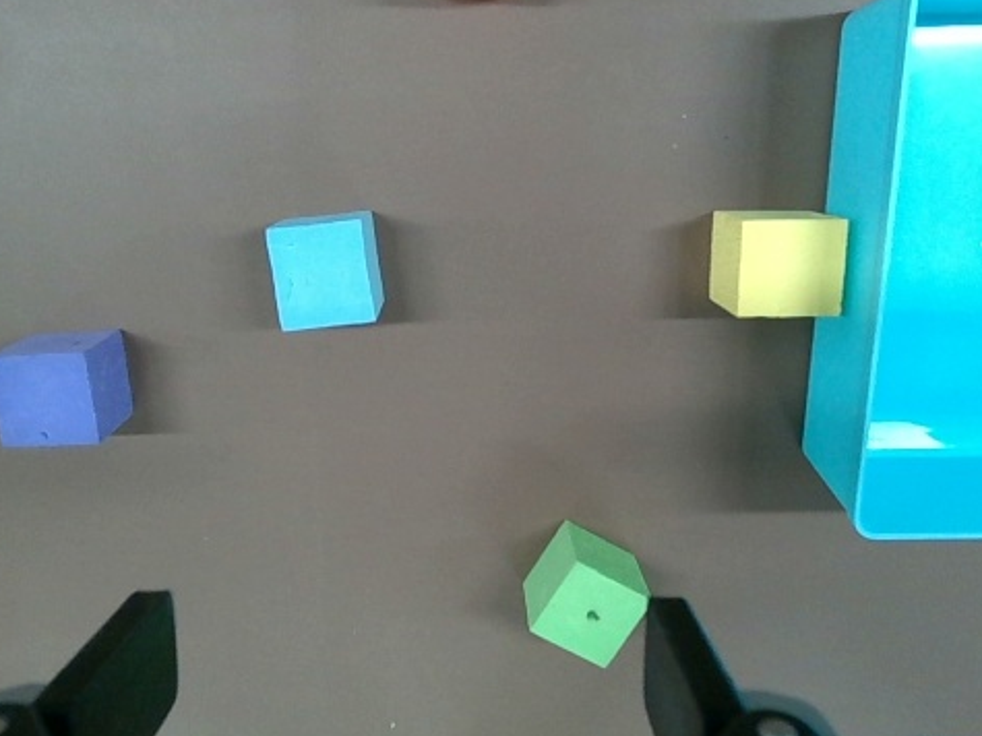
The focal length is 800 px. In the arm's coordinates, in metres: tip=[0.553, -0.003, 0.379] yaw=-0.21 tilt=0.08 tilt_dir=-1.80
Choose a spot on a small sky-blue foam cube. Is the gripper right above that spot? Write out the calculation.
Small sky-blue foam cube: at (325, 257)
Where the gripper would land: (449, 299)
Offset right in the image ≈ -0.071 m
Offset up in the image ≈ 0.036 m
Image right, in the arm's axes = (cos(yaw), sin(yaw)) = (cos(-0.21), sin(-0.21)) = (0.978, -0.208)
Image up, in the arm's axes = (-sin(yaw), cos(yaw)) = (0.208, 0.978)
Move = offset right × image right + offset up × image up = -0.071 × (0.978, -0.208) + 0.036 × (0.208, 0.978) = (-0.062, 0.050) m
New position = tip + move = (0.553, -0.003) + (-0.062, 0.050) = (0.491, 0.047) m
Distance to move = √((-0.062)² + 0.050²) = 0.080 m
Lined up (within 0.02 m)? 0.080 ≥ 0.02, so no
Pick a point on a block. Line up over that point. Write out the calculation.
Block: at (586, 590)
Where the gripper would land: (449, 299)
Offset right in the image ≈ 0.087 m
Offset up in the image ≈ -0.185 m
Image right, in the arm's axes = (cos(yaw), sin(yaw)) = (cos(-0.21), sin(-0.21)) = (0.978, -0.208)
Image up, in the arm's axes = (-sin(yaw), cos(yaw)) = (0.208, 0.978)
Move = offset right × image right + offset up × image up = 0.087 × (0.978, -0.208) + (-0.185) × (0.208, 0.978) = (0.047, -0.199) m
New position = tip + move = (0.553, -0.003) + (0.047, -0.199) = (0.600, -0.202) m
Distance to move = √(0.047² + (-0.199)²) = 0.204 m
Lined up before the move (within 0.02 m)? 0.204 ≥ 0.02, so no
